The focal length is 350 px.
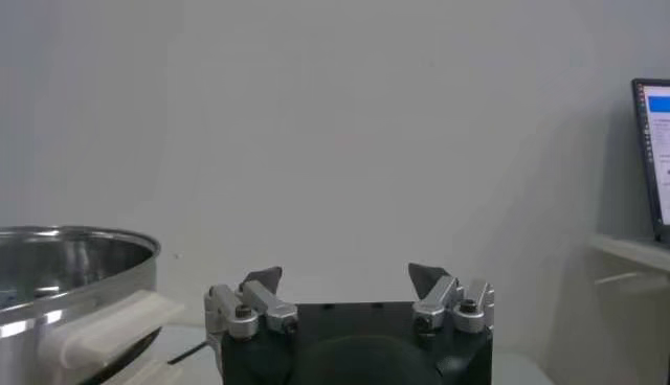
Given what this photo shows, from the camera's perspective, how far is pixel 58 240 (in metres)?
0.407

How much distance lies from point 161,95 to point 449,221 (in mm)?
550

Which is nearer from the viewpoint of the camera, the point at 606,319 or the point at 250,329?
the point at 250,329

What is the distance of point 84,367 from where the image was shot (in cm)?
21.4

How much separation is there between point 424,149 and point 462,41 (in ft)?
0.601

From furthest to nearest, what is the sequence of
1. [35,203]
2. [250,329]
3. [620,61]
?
[35,203] → [620,61] → [250,329]

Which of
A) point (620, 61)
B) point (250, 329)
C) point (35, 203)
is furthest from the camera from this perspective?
point (35, 203)

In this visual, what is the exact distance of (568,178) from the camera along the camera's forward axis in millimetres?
567

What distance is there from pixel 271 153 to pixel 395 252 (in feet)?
0.909

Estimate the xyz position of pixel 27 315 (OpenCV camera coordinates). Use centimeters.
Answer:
(-19.2, 7.2, 21.2)

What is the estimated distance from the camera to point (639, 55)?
54.5cm

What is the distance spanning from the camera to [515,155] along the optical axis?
1.869 feet

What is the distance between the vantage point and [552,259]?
1.902ft

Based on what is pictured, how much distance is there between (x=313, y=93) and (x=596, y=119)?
0.466 metres

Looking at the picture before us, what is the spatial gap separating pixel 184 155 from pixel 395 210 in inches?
15.30

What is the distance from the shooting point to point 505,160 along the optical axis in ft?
1.876

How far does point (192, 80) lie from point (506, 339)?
2.335 feet

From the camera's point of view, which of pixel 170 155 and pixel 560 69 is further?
pixel 170 155

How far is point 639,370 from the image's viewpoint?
58.1 cm

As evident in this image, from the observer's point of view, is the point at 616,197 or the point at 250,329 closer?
the point at 250,329

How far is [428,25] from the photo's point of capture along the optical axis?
55.8 cm

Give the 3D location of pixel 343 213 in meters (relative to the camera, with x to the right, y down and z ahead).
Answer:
(0.011, 0.027, 0.602)

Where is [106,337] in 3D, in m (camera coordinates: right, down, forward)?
(-0.150, 0.090, 0.222)
